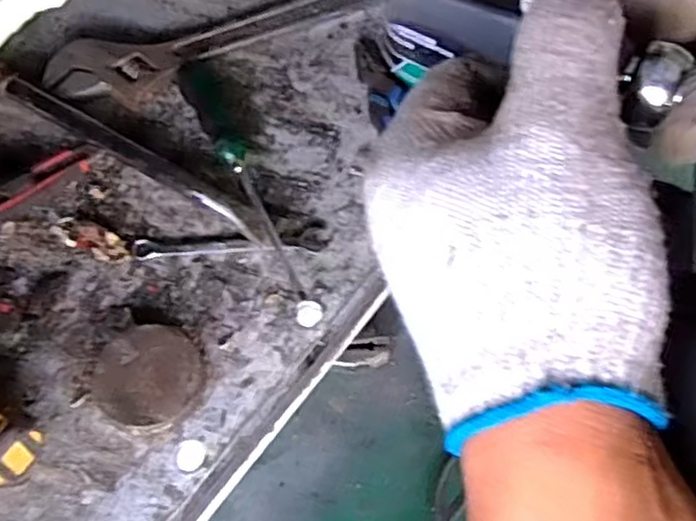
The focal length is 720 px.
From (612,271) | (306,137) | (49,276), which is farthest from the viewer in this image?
(306,137)

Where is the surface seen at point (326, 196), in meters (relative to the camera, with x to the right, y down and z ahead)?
(-0.019, -0.058, 0.653)

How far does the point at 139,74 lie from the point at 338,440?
2.028 feet

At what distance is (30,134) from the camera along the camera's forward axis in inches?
26.50

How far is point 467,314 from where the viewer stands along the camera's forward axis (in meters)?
0.18

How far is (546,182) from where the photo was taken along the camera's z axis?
184 mm

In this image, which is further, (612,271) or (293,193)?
(293,193)

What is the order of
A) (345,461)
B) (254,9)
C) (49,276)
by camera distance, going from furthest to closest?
(345,461) > (254,9) > (49,276)

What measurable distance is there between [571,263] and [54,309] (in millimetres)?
521

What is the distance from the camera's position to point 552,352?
0.17m

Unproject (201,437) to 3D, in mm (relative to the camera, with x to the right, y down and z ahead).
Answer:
(-113, 136, 559)

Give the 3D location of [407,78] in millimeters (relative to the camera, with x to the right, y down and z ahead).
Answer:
(58, -175, 697)

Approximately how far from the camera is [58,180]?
0.65 metres

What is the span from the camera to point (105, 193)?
25.53 inches

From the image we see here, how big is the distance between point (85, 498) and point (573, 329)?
1.535 feet

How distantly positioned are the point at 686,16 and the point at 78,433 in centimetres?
49.6

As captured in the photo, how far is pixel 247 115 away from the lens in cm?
68.6

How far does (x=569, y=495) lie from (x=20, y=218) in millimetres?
582

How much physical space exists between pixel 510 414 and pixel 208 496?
1.688 feet

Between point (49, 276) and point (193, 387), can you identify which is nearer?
point (193, 387)

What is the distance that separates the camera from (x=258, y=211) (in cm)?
62.9

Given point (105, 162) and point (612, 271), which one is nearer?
point (612, 271)

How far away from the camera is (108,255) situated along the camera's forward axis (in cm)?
61.4
